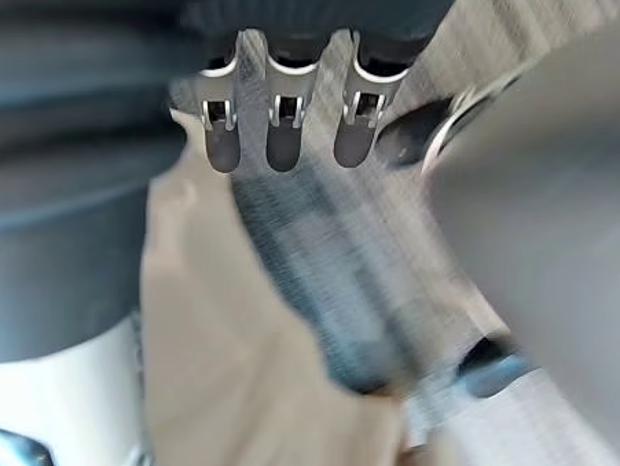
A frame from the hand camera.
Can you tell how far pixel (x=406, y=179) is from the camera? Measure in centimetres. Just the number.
62
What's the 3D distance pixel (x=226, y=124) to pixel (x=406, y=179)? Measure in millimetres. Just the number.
501
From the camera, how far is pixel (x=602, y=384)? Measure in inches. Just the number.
6
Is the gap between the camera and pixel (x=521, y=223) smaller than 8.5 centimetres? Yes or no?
No
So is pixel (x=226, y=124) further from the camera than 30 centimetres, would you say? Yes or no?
No
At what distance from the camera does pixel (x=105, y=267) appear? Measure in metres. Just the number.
0.06
